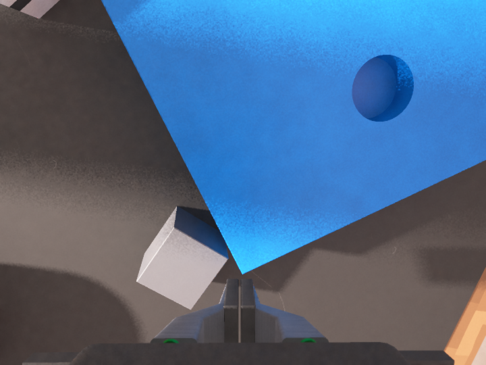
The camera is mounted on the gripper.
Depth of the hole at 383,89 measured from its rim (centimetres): 1.5
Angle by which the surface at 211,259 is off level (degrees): 0
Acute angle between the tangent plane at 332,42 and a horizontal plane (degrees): 0
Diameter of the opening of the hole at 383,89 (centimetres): 2.9
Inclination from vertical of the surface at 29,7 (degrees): 0
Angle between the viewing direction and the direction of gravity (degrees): 17
